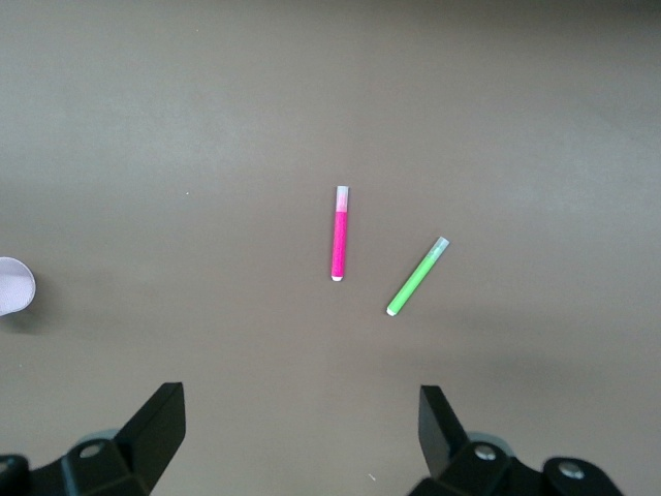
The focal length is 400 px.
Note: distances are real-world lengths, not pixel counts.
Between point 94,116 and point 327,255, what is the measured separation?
38.0 centimetres

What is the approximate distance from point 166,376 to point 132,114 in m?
0.383

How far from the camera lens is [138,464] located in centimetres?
11.5

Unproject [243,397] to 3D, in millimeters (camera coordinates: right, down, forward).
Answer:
(-135, 222, 599)

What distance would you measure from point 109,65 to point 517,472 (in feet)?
2.123

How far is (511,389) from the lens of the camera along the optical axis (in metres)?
0.592

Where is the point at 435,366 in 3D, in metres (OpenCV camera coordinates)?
(0.151, 0.172, 0.589)

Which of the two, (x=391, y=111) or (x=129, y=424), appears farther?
(x=391, y=111)

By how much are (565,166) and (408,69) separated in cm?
25.6

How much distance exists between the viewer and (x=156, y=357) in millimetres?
594

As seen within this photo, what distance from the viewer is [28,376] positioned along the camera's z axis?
600mm

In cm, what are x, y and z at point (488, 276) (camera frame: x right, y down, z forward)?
(22.2, 3.8, 57.3)

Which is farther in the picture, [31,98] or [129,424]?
[31,98]

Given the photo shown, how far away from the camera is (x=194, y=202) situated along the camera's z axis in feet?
1.857

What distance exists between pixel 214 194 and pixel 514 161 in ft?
1.388

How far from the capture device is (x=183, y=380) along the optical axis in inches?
23.50

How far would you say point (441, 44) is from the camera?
1.757 feet

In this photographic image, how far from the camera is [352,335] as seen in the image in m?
0.586

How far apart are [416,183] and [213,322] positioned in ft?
1.168

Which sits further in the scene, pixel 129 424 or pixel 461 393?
pixel 461 393

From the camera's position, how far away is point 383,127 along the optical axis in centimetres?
55.0
